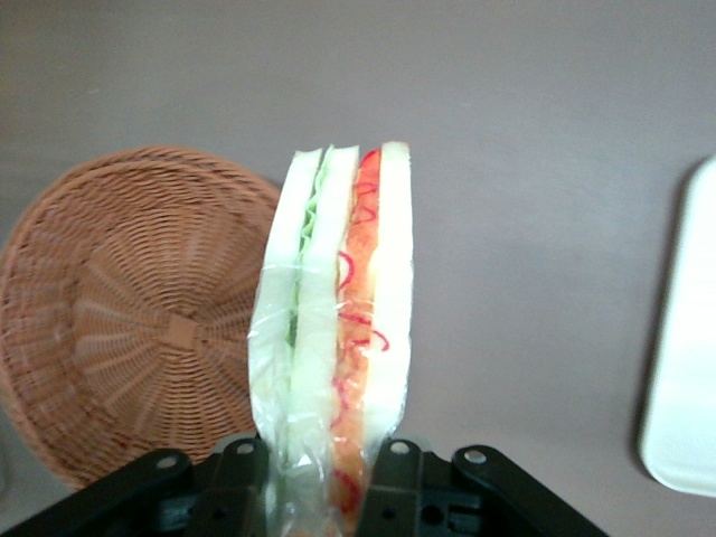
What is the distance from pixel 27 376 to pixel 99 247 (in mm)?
118

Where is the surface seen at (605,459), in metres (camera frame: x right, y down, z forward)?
(0.203, 0.153, 0.357)

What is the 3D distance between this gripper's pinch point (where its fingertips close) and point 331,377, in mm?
52

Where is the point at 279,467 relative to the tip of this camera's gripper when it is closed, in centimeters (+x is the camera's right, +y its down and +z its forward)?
(-0.9, -0.2, -4.9)

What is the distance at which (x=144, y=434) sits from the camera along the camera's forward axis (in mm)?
379

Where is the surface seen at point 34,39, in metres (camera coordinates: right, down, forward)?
(-0.283, -0.203, 0.375)

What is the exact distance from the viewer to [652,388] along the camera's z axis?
0.346m

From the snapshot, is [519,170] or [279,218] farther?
[519,170]

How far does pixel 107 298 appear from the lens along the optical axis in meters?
0.371

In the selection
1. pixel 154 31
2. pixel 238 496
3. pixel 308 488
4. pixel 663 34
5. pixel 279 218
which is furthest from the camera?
pixel 154 31

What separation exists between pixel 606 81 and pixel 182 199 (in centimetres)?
34.8

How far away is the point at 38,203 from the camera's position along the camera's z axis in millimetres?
326

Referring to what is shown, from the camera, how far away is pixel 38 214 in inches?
12.91

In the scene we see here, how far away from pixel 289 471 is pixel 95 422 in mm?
346

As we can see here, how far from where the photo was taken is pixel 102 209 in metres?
0.349

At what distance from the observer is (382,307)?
126 mm

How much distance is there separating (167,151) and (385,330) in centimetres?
26.1

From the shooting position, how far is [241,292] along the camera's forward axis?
0.356 m

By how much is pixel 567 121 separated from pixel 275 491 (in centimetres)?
34.1

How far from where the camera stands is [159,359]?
0.371 m

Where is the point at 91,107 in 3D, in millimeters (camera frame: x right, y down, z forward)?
(-235, -145, 375)

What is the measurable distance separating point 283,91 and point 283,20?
0.056 m

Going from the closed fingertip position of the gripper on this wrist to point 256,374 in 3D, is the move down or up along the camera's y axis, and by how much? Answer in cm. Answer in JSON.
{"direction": "up", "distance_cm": 2.4}

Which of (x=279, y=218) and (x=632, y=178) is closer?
(x=279, y=218)

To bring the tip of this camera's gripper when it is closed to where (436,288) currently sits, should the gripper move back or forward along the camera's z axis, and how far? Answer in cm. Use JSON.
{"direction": "forward", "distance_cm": 19.6}

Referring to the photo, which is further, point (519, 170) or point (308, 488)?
point (519, 170)

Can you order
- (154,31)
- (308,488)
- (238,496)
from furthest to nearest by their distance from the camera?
1. (154,31)
2. (308,488)
3. (238,496)
